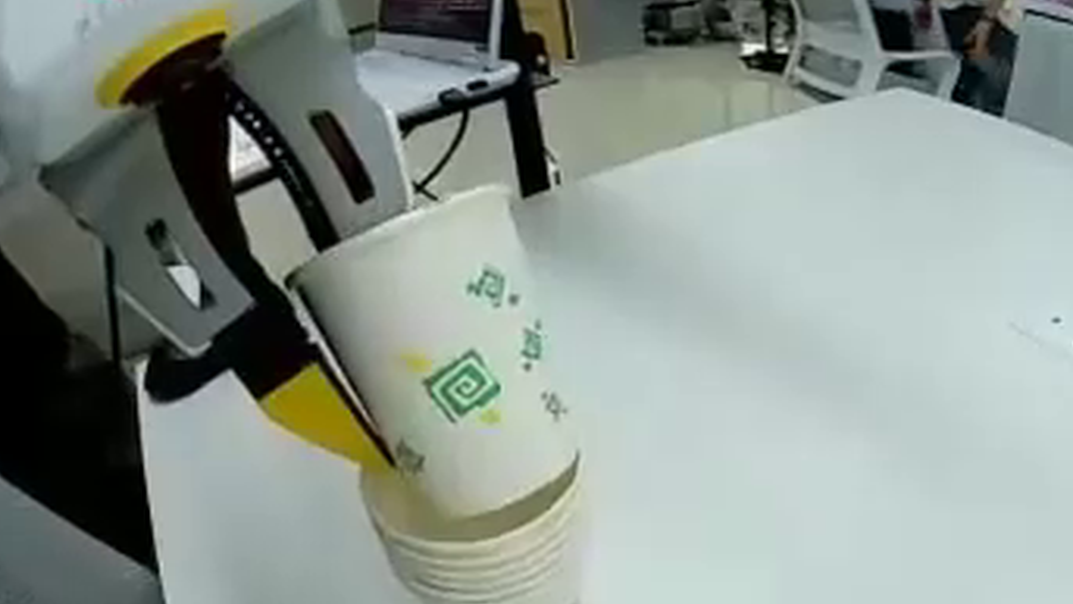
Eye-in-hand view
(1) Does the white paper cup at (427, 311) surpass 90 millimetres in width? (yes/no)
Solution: no
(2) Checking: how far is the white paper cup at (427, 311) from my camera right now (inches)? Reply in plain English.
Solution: From the viewpoint of this photo, the white paper cup at (427, 311) is 6.5 inches away.
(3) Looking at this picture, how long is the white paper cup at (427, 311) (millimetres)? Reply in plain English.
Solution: The actual length of the white paper cup at (427, 311) is close to 84 millimetres.
